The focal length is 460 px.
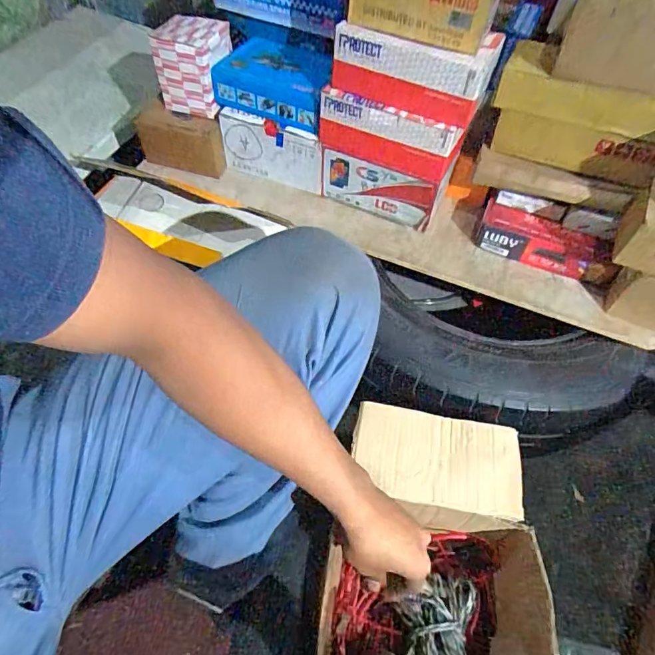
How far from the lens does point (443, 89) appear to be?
534 millimetres

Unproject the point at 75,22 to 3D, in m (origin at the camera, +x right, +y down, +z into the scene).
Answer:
(-0.615, -0.744, 1.126)

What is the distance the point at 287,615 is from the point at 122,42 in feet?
4.186

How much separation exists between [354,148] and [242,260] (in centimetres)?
31.6

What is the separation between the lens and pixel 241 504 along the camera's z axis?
0.519 meters

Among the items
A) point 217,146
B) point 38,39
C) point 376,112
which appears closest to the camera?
point 376,112

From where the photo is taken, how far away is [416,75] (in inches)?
21.13

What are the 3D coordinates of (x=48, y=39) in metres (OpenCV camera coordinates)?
(-0.687, -0.709, 1.136)

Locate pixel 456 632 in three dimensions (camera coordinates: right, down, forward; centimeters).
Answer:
(13.7, 32.4, 49.0)

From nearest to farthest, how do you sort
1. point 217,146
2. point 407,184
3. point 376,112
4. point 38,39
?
point 376,112, point 407,184, point 217,146, point 38,39

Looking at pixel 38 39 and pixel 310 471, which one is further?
pixel 38 39

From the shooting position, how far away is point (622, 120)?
53.8 centimetres

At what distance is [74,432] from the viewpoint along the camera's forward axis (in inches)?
16.66

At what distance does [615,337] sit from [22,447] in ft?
2.266

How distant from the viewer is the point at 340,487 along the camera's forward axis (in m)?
0.384

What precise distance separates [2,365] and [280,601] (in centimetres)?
42.1

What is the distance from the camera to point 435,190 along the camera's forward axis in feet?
2.065

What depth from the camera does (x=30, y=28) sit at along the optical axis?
44.18 inches

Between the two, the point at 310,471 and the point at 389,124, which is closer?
the point at 310,471

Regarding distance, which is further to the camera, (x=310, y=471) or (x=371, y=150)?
(x=371, y=150)

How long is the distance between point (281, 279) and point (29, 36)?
47.08 inches

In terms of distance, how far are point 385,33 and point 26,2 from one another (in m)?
1.037

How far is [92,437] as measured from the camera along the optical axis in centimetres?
42.7
